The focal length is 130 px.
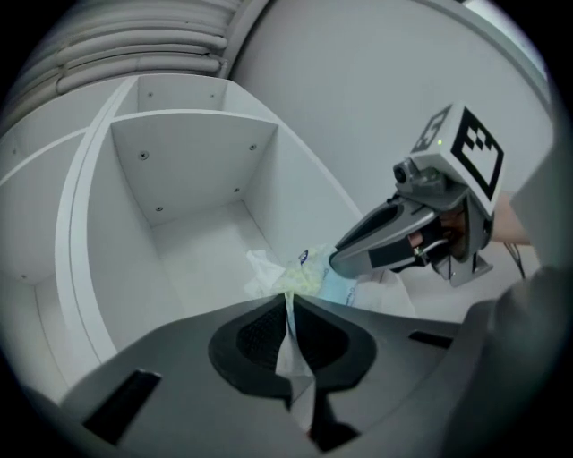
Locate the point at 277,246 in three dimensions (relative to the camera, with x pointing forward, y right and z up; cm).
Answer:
(35.6, -2.3, -4.7)

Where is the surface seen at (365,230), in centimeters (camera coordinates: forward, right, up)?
(14.6, 9.4, -0.2)

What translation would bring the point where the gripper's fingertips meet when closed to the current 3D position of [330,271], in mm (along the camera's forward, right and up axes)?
(30, 41, 6)

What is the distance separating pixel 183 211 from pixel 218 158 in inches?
6.07

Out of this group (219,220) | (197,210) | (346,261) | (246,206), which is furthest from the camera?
(246,206)

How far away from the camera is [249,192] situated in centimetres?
35.8

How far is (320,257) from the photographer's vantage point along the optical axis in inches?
5.65

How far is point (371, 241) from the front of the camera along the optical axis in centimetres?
10.5

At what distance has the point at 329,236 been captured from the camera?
0.24 metres

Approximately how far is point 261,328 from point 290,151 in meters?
0.26

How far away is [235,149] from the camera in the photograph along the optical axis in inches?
8.72

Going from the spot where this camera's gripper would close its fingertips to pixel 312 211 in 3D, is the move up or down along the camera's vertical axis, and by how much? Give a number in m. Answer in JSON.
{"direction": "up", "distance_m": 0.085}

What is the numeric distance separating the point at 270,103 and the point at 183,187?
71.4 centimetres

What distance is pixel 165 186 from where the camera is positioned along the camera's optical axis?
18.4 cm

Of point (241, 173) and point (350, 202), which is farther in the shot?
point (241, 173)

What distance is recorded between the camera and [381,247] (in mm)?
95

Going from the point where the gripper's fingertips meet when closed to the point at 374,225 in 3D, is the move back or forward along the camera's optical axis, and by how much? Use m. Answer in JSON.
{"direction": "forward", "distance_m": 0.035}

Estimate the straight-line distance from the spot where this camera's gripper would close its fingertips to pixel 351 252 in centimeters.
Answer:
6.1

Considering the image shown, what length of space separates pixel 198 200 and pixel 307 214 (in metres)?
0.24

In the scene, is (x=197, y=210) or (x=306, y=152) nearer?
(x=306, y=152)

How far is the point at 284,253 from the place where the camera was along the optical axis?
1.128ft

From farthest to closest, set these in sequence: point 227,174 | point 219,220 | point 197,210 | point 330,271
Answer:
point 219,220 → point 197,210 → point 227,174 → point 330,271

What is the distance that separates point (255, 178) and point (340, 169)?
0.35 m

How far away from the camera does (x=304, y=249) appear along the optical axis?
289mm

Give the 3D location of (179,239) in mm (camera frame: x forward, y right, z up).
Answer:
(261, -241, -24)

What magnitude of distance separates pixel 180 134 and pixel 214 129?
50 mm

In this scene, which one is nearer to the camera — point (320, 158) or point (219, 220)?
point (219, 220)
